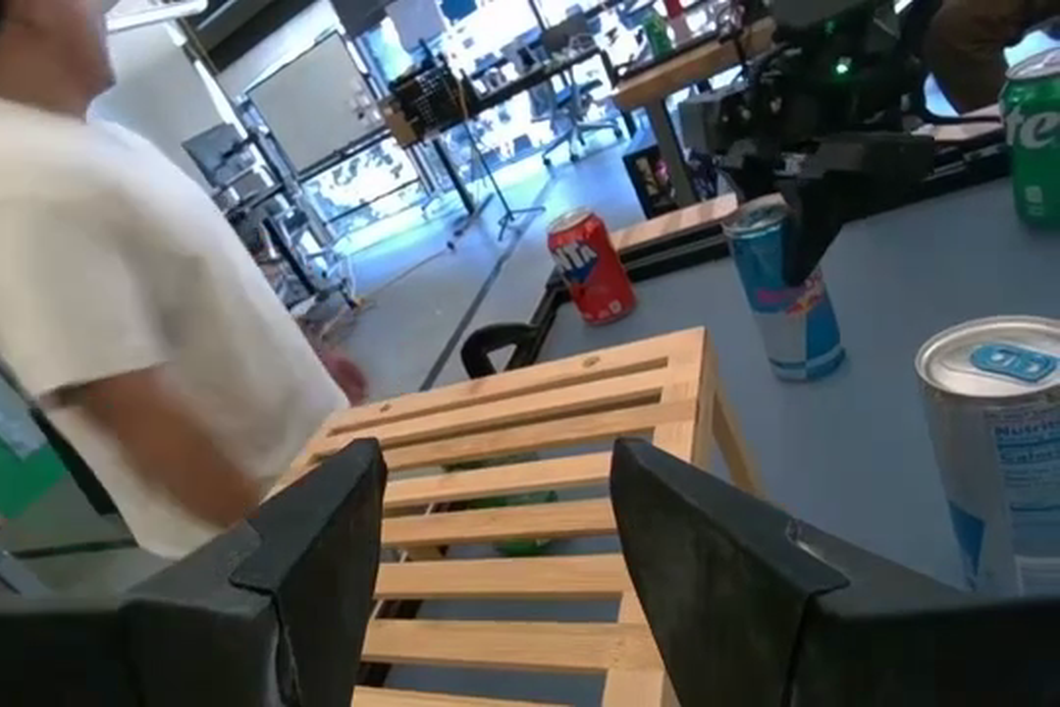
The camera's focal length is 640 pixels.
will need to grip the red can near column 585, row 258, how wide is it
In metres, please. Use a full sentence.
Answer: A grasp on the red can near column 585, row 258 requires a jaw opening of about 0.062 metres.
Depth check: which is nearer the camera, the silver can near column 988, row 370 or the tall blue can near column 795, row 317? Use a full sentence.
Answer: Between the silver can near column 988, row 370 and the tall blue can near column 795, row 317, the one closer to the camera is the silver can.
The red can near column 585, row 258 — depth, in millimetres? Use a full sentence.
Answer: Along the camera's viewing axis, the red can near column 585, row 258 is 704 millimetres out.
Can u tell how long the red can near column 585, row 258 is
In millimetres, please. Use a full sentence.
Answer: The actual length of the red can near column 585, row 258 is close to 132 millimetres.
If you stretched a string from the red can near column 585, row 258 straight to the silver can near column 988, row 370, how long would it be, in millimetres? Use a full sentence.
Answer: distance from the red can near column 585, row 258 to the silver can near column 988, row 370 is roughly 474 millimetres
